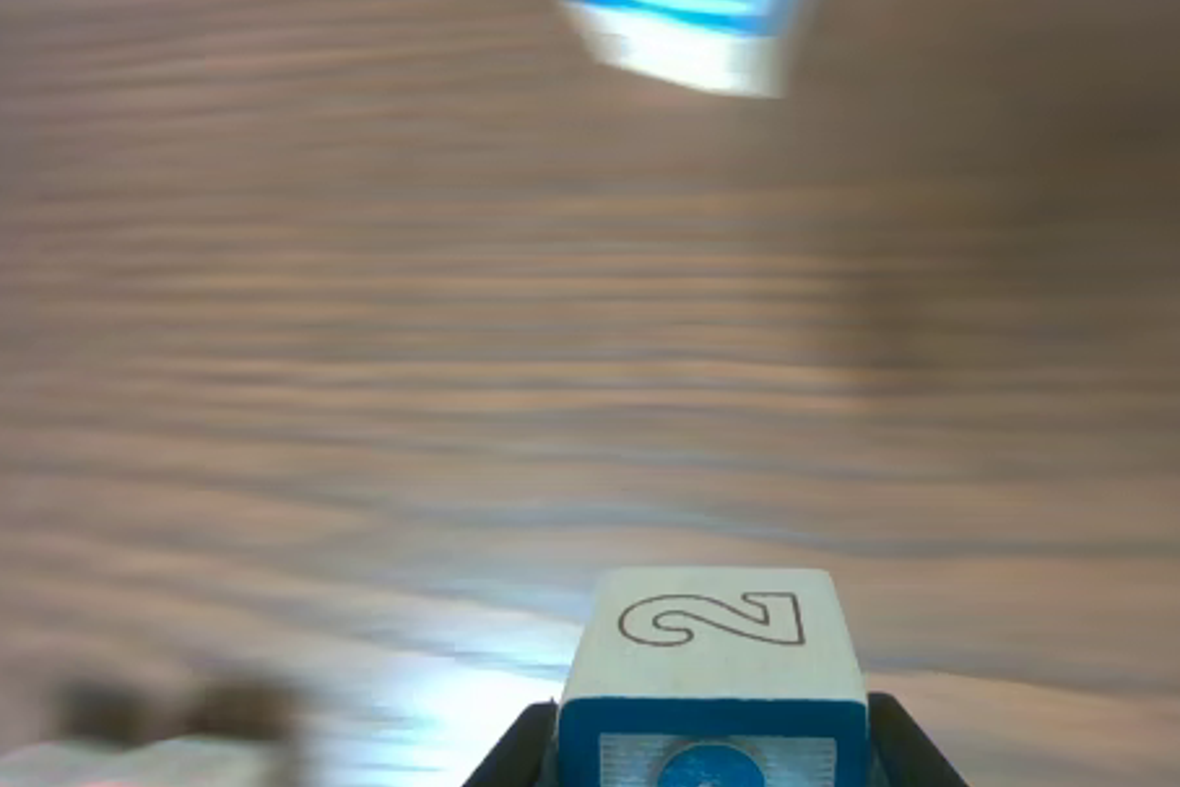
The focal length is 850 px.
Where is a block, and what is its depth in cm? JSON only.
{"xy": [713, 707], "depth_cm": 7.8}
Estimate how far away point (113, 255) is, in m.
0.212
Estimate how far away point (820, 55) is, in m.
0.184
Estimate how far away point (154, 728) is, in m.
0.217
